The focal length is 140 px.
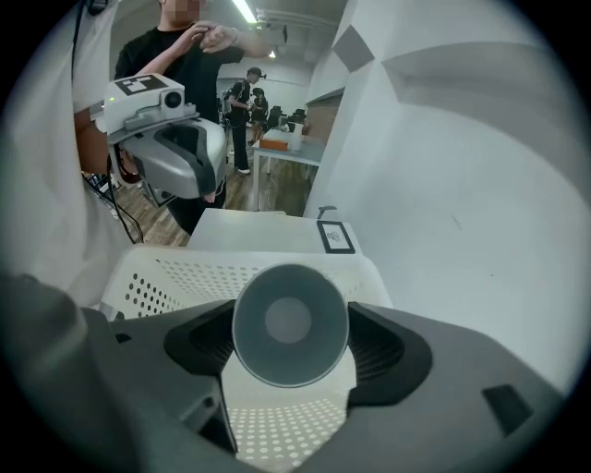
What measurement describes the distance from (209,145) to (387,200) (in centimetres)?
67.6

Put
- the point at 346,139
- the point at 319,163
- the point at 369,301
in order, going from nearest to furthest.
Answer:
the point at 369,301 < the point at 346,139 < the point at 319,163

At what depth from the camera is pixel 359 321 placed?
68 mm

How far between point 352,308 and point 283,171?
9.036 feet

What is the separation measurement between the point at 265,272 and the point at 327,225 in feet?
1.544

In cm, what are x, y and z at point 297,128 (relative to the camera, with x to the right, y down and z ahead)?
(3.1, -93.7, 106.3)

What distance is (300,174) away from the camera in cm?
258.9

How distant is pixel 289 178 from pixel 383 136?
76.59 inches

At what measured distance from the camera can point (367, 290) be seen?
196mm

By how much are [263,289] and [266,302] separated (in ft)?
0.038

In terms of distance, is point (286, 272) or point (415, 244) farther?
point (415, 244)

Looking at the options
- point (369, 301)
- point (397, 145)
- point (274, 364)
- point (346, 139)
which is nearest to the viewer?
point (274, 364)

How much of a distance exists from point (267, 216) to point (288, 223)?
0.081 m

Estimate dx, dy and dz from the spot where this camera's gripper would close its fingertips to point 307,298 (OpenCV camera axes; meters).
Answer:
(0.016, -0.008, -0.014)

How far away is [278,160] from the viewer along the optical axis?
2.844m

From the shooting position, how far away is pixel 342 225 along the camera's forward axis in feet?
1.788

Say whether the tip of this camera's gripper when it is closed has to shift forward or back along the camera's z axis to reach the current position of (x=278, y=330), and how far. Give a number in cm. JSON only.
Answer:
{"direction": "back", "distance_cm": 2.2}

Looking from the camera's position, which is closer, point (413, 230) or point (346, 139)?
point (413, 230)

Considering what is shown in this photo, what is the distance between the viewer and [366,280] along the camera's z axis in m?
0.197

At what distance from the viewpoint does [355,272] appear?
20.2 cm

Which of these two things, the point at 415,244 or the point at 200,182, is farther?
the point at 415,244

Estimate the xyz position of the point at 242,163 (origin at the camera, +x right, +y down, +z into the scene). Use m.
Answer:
(-0.875, -1.195, 2.132)

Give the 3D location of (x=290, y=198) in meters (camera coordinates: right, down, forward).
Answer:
(-0.056, -0.526, 1.965)

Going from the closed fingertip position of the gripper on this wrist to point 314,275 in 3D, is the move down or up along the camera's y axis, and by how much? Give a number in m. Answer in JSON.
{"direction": "up", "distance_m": 0.027}

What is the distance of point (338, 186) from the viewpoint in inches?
32.06

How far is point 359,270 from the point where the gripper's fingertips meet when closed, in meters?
0.141

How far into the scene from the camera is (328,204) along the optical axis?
3.023ft
